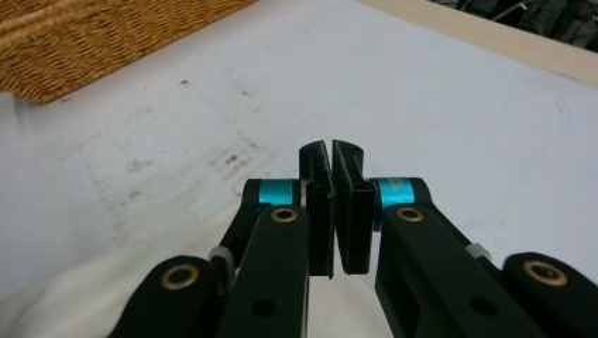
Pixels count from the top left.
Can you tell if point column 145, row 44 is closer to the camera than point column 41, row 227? No
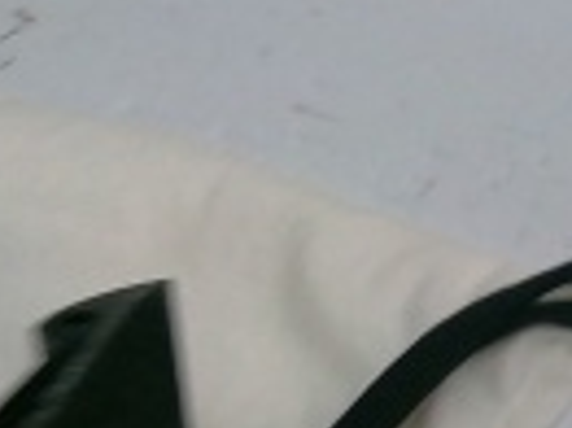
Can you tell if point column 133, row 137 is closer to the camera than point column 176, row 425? No
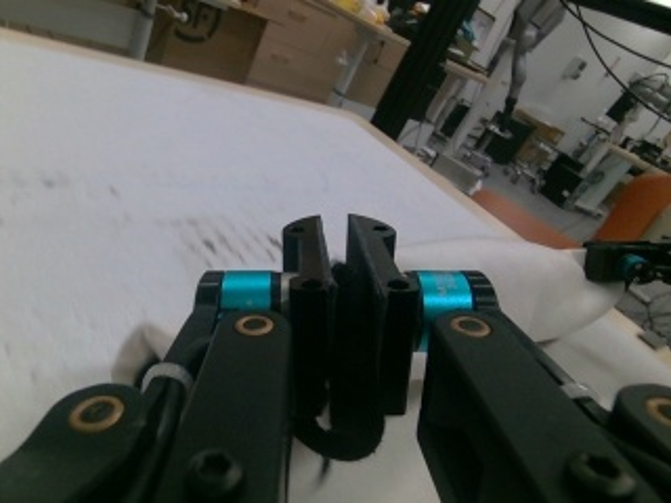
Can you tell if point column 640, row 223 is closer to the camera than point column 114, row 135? No
